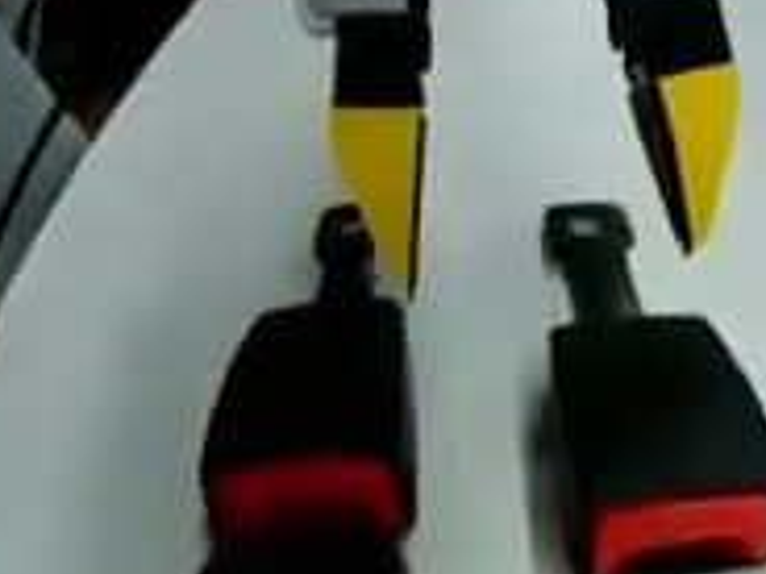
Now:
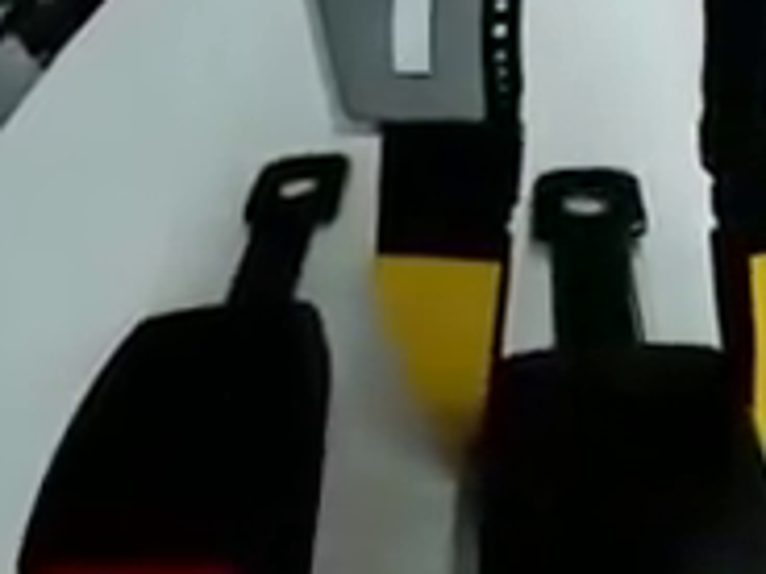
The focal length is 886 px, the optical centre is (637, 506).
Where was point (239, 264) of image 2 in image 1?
[319, 285]
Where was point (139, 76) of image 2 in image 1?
[188, 143]
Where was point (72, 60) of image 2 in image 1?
[119, 130]
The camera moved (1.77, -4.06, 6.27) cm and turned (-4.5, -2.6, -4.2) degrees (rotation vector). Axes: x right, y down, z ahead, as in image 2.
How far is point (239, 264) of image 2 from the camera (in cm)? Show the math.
Same point in image 1: (319, 285)
Lens distortion: too large to triangulate
Depth by eye ≈ 21.1 cm
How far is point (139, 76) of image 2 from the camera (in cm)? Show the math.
Same point in image 1: (188, 143)
Lens distortion: too large to triangulate
Depth by eye ≈ 27.7 cm
